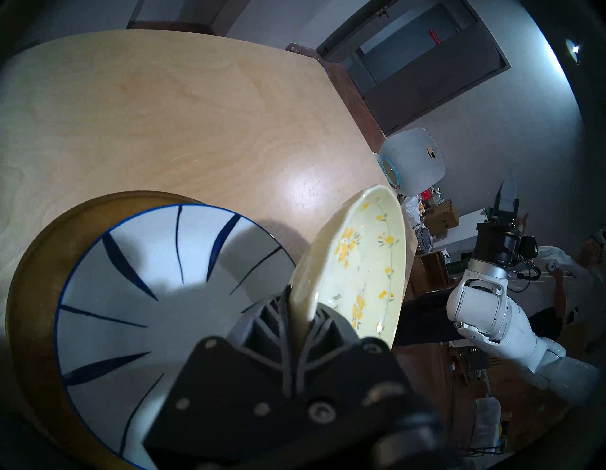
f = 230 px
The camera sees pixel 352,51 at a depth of 3164mm.
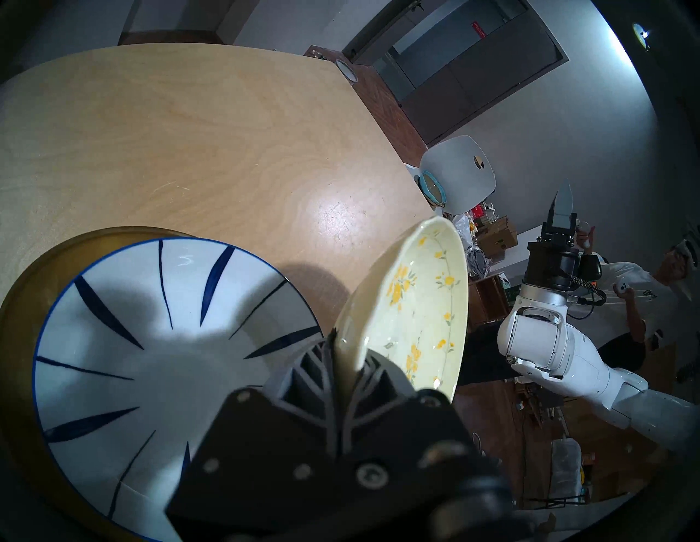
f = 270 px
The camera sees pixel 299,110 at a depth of 405mm.
